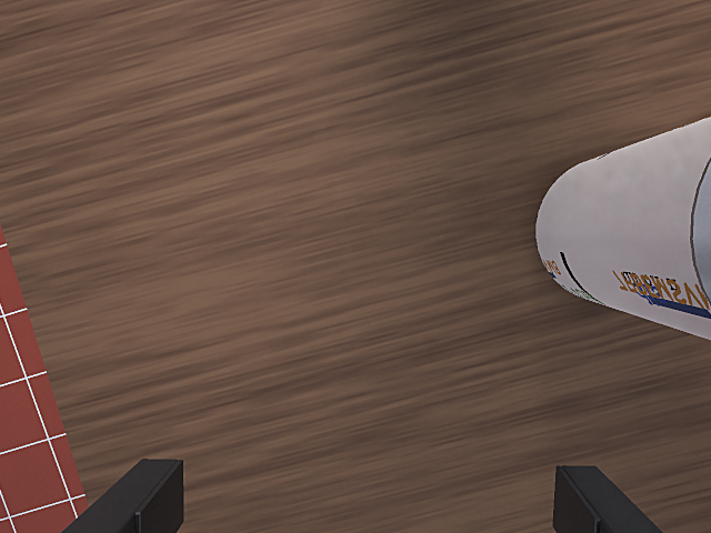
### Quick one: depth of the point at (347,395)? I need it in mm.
Looks like 232 millimetres.

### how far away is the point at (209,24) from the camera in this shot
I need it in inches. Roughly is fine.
Looks like 9 inches.

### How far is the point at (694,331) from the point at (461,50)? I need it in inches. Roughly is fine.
6 inches or so.

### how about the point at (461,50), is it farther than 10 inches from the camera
No.

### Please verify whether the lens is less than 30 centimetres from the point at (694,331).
Yes.

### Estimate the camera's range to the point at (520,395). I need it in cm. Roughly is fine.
Around 23 centimetres.

